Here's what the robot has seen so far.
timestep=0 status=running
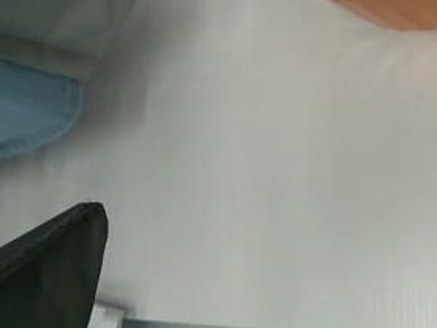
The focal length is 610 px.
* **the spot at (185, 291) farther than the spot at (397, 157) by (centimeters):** 12
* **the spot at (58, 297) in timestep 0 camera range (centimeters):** 12
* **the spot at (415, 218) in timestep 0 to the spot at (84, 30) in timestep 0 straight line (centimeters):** 29
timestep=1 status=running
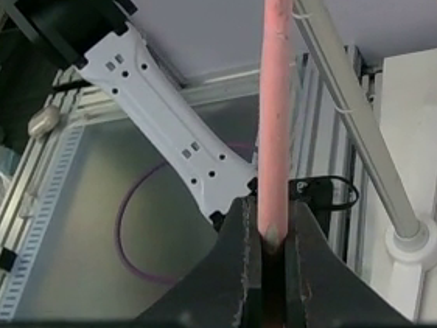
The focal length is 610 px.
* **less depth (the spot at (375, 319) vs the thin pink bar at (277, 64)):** spot at (375, 319)
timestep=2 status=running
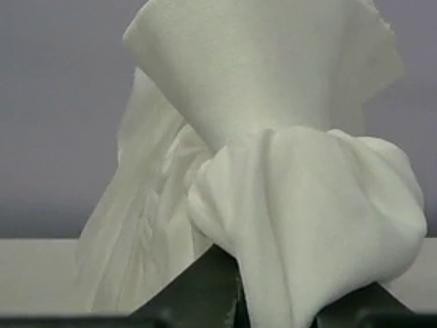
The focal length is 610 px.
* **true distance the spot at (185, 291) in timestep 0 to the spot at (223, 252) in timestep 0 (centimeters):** 5
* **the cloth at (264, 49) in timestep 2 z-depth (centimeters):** 11
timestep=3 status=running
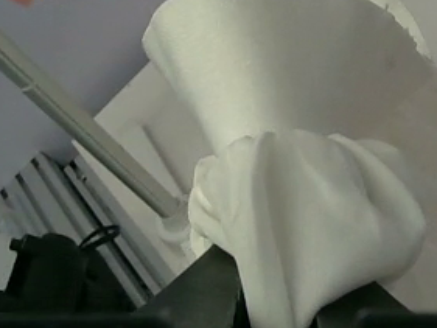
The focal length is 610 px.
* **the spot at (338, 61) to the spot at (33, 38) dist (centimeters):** 73
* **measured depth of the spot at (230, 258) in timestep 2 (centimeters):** 10
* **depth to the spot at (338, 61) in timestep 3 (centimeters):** 13
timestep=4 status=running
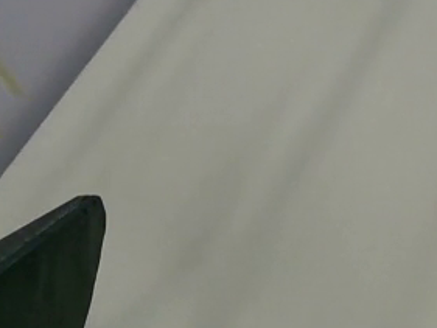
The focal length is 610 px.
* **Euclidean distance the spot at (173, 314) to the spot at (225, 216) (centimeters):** 12
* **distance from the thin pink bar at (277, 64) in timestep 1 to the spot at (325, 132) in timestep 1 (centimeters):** 65
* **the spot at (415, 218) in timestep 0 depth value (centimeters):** 42
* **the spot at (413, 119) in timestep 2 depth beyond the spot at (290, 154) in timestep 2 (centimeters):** 55
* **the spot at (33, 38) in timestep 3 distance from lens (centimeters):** 80
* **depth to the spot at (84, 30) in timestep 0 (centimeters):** 49
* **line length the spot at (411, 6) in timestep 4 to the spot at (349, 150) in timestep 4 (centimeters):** 22
